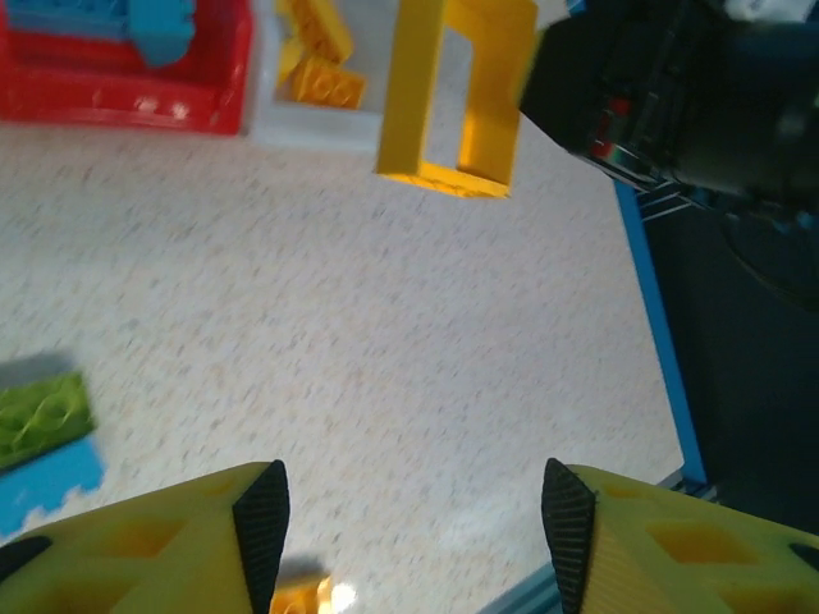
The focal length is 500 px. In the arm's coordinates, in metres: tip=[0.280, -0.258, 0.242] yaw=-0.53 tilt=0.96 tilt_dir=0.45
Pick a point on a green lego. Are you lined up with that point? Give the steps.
Green lego: pixel (44, 415)
Going straight down, the gripper lands at: (151, 460)
Error right in the image ≈ -0.053 m
Error up in the image ≈ 0.021 m
Image right, in the arm's axes = (cos(yaw), sin(yaw)) = (cos(-0.53), sin(-0.53)) = (0.863, -0.506)
Image up, in the arm's axes = (-sin(yaw), cos(yaw)) = (0.506, 0.863)
Move = error right × image right + error up × image up = -0.053 × (0.863, -0.506) + 0.021 × (0.506, 0.863) = (-0.035, 0.045) m
New position = tip + move = (0.280, -0.258) + (-0.035, 0.045) = (0.245, -0.213) m
Distance to move = √((-0.035)² + 0.045²) = 0.057 m
Lined up (within 0.02 m)? 0.057 ≥ 0.02, so no
